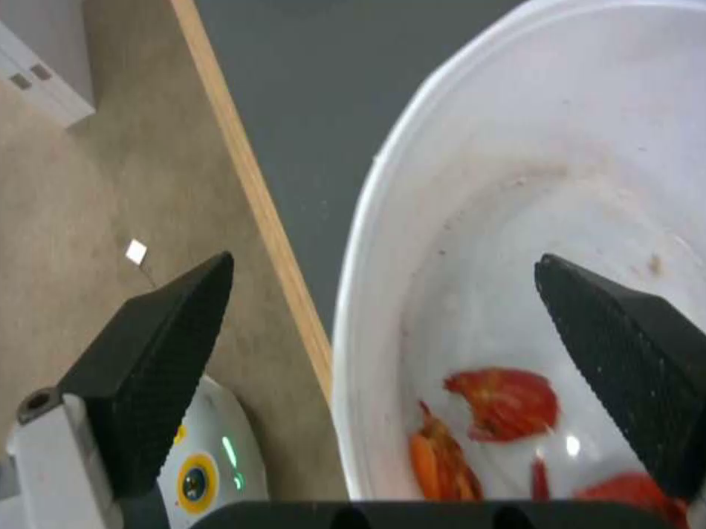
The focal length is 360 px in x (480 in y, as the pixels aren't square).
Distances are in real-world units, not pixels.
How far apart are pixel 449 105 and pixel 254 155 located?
0.156m

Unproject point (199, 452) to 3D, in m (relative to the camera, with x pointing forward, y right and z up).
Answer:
(0.744, -0.318, -0.293)

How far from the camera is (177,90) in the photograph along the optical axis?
1.248m

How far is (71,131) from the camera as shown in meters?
1.269

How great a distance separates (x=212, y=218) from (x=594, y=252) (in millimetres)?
1093

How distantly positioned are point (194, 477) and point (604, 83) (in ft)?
2.642

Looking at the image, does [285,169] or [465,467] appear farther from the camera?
[285,169]

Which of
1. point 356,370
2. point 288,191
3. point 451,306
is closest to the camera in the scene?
point 356,370

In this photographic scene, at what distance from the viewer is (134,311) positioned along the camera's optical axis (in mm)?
88

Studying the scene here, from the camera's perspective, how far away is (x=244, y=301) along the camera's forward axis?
3.487 feet

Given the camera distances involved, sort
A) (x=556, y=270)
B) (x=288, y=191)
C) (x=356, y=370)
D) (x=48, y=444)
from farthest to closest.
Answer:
(x=288, y=191), (x=356, y=370), (x=556, y=270), (x=48, y=444)

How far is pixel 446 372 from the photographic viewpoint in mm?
216

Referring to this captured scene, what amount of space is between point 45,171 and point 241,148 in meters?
1.403

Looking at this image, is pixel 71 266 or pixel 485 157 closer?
pixel 485 157

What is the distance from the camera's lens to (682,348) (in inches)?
2.91

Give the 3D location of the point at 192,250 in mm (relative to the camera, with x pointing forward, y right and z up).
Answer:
(1119, -498, 34)

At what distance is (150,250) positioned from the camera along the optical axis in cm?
113.8

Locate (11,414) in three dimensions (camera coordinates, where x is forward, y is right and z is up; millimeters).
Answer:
(1092, -1039, -344)

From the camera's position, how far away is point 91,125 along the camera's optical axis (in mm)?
1264

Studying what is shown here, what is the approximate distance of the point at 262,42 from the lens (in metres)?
0.284

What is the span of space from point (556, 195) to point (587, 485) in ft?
0.418

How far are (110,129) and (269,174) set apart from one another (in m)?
1.300
